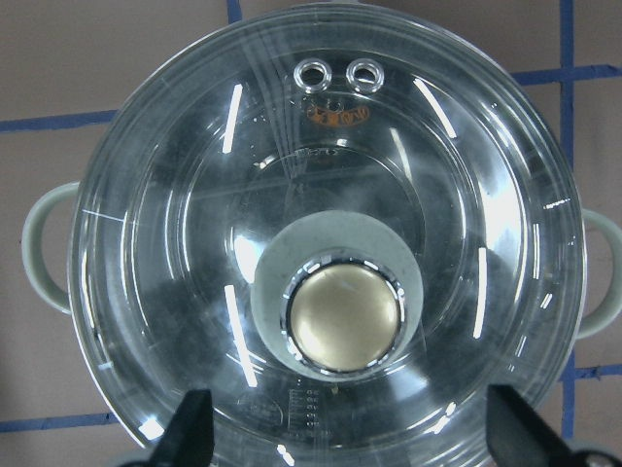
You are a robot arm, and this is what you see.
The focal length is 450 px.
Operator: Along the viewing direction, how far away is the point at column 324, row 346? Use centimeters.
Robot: about 15.3 centimeters
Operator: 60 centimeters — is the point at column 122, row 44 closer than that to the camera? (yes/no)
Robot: yes
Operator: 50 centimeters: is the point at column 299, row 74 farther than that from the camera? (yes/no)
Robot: no
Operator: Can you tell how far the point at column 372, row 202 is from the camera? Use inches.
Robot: about 12.1 inches
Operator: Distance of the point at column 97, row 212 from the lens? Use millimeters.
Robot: about 209 millimeters
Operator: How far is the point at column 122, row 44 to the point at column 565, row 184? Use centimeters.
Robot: about 30.2 centimeters
